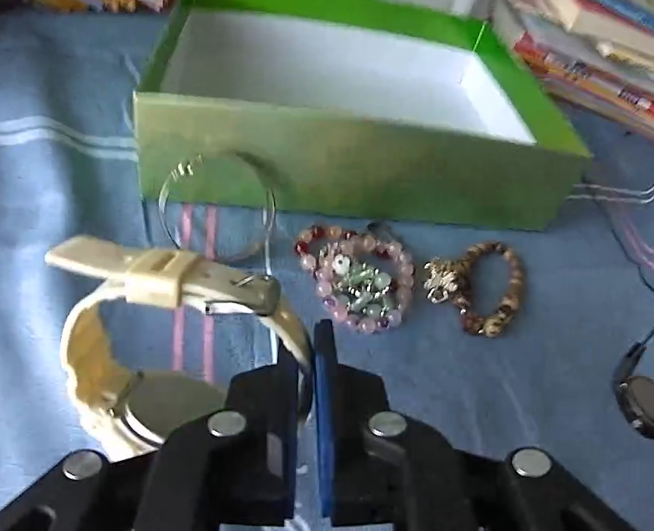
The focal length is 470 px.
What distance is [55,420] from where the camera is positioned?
0.168 m

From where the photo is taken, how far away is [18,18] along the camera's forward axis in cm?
35.2

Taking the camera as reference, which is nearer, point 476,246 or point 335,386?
point 335,386

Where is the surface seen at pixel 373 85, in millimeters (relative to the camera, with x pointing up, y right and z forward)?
(151, 41, 371)

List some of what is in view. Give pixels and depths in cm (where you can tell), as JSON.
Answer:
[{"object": "cream watch", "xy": [151, 333], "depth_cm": 20.7}, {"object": "pink bead bracelet", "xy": [359, 284]}, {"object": "brown patterned bracelet", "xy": [481, 291]}, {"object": "thin metal bangle", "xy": [219, 208]}, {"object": "open green box", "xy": [348, 113]}]

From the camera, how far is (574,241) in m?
0.318

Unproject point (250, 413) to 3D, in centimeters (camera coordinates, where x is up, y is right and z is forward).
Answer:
(-2.9, -1.4, 8.6)

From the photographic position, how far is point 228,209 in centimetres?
26.6

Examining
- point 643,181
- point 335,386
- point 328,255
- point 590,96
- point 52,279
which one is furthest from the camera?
point 590,96

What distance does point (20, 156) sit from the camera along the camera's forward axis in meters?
0.250

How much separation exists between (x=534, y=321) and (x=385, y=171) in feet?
0.422

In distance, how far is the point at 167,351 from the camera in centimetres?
20.3

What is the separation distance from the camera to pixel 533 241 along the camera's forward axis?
30.8 centimetres

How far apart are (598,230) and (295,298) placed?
262 millimetres

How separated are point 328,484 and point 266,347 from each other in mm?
149

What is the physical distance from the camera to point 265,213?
0.886ft

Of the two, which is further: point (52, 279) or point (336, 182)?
point (336, 182)
